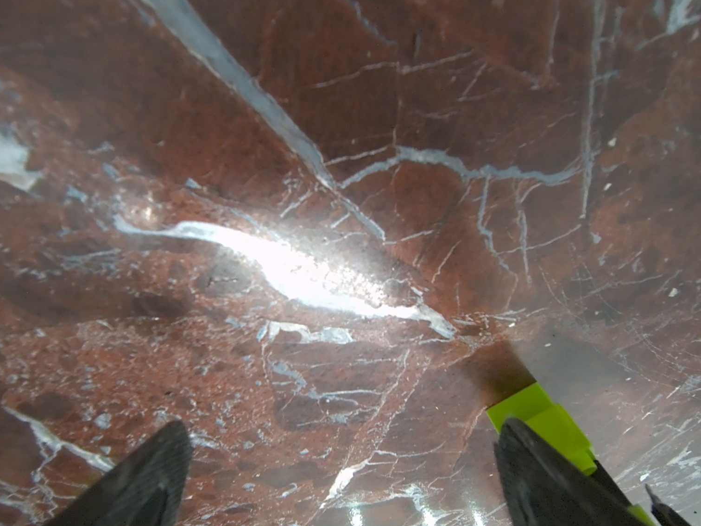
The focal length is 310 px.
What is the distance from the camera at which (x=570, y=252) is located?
0.414 feet

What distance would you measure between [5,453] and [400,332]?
0.528 feet

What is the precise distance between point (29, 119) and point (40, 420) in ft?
0.348

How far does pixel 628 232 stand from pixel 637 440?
0.718ft

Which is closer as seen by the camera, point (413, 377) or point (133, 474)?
point (133, 474)

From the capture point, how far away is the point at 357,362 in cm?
13.4

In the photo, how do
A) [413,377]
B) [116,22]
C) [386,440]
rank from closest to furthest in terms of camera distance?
1. [116,22]
2. [413,377]
3. [386,440]

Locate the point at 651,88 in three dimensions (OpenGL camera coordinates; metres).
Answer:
(0.091, 0.049, -0.096)

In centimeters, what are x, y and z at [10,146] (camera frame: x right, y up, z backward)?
(-7.8, 2.5, -7.0)

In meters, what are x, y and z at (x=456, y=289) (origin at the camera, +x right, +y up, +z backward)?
(0.041, -0.010, -0.124)

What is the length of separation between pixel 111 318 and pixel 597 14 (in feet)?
0.527

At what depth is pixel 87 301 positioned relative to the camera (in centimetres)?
9.4

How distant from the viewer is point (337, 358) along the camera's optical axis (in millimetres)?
130

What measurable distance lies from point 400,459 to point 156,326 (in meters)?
0.154

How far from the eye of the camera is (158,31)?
6.6 cm

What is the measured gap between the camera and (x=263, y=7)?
67 millimetres

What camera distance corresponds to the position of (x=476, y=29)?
0.078m

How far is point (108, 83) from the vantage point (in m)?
0.068

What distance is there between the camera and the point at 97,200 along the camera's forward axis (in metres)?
0.080

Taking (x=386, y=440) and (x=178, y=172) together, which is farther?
(x=386, y=440)

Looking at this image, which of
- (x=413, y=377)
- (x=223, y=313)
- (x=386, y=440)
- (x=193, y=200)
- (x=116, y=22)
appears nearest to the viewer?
(x=116, y=22)

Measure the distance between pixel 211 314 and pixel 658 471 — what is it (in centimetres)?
43.7

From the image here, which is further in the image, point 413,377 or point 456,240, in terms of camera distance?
point 413,377
